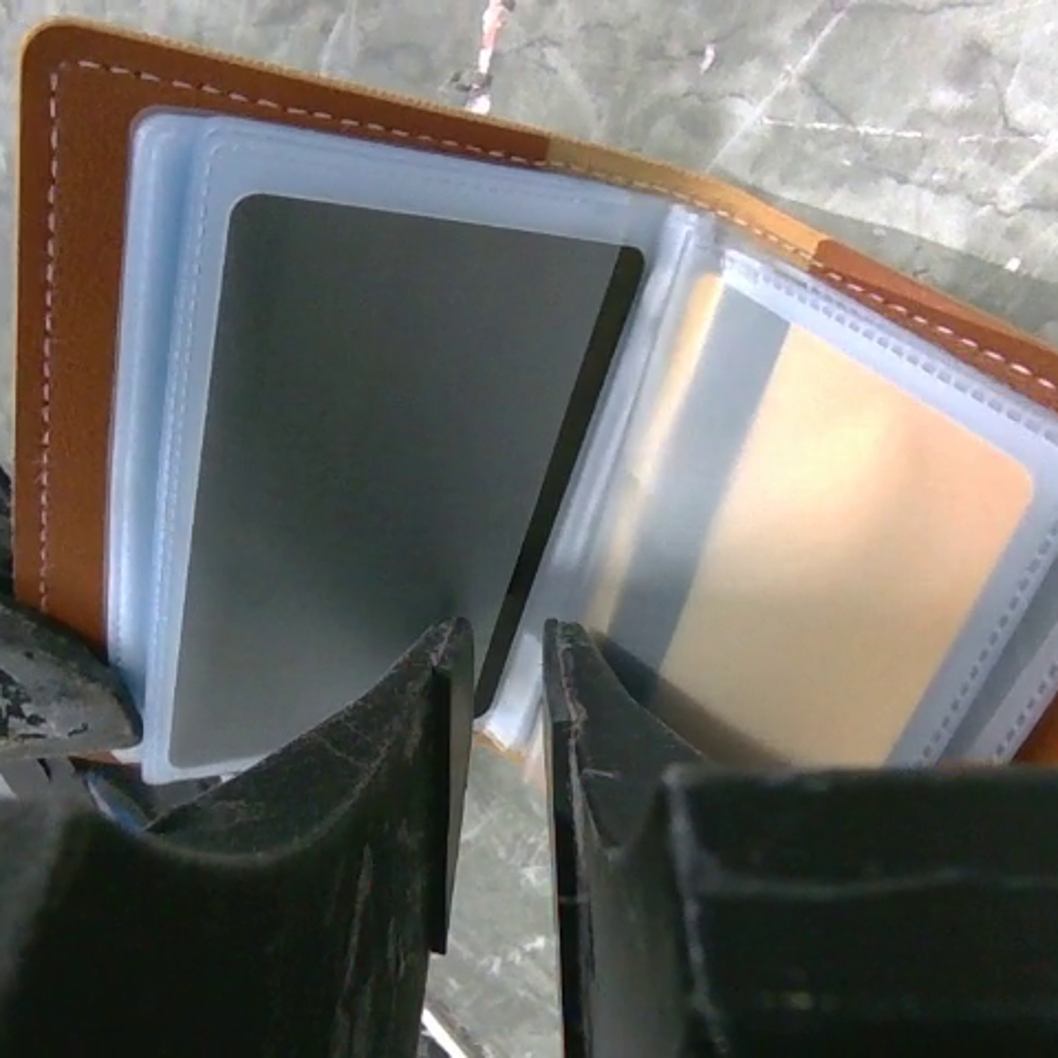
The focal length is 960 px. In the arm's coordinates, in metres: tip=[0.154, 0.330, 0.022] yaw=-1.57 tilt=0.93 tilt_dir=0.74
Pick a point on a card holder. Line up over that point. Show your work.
Card holder: pixel (102, 76)
Where the gripper would land: (520, 639)
Error right in the image ≈ -0.001 m
Error up in the image ≈ 0.074 m
Image right, in the arm's axes = (cos(yaw), sin(yaw)) = (cos(-1.57), sin(-1.57)) = (0.001, -1.000)
Image up, in the arm's axes = (-sin(yaw), cos(yaw)) = (1.000, 0.001)
Move = error right × image right + error up × image up = -0.001 × (0.001, -1.000) + 0.074 × (1.000, 0.001) = (0.074, 0.001) m
Goal = tip + move = (0.154, 0.330) + (0.074, 0.001) = (0.228, 0.331) m
Length of the move = √(0.074² + 0.001²) = 0.074 m
Lined up already (within 0.02 m)? 0.074 ≥ 0.02, so no
